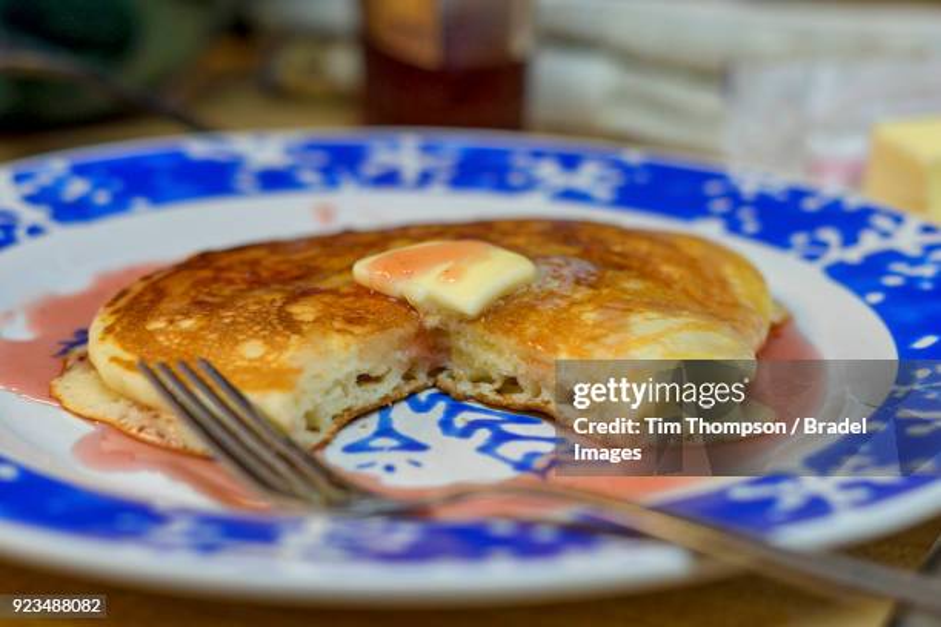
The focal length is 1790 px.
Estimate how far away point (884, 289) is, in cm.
43.7
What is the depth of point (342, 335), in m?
0.39
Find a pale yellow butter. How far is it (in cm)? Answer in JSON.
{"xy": [446, 275], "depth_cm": 39.9}
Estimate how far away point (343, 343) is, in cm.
38.7
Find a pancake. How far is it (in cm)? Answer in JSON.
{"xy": [391, 343], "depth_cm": 39.6}
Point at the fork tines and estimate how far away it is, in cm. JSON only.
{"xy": [245, 435], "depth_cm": 35.0}
